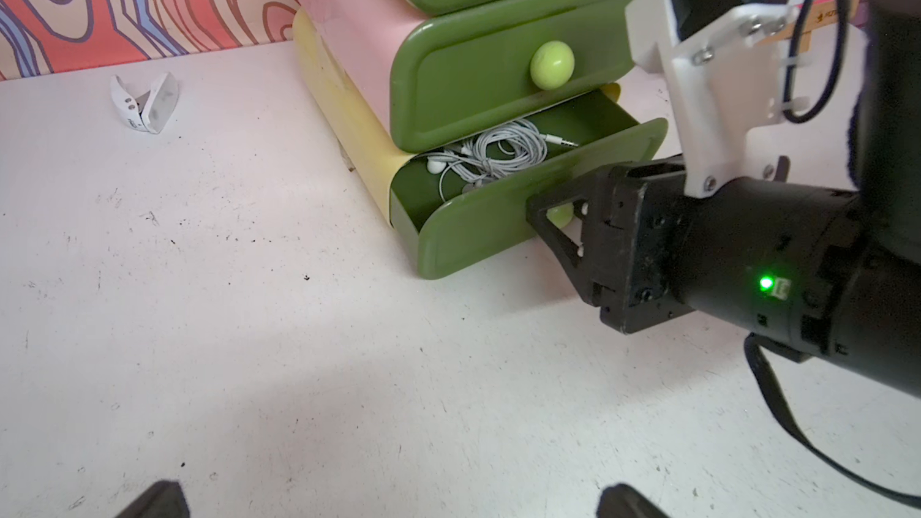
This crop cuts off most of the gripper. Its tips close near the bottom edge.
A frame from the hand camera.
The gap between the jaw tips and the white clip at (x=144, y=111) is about 15.0 inches.
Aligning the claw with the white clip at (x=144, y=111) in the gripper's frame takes 8.6 inches to the left and 1.8 inches up.
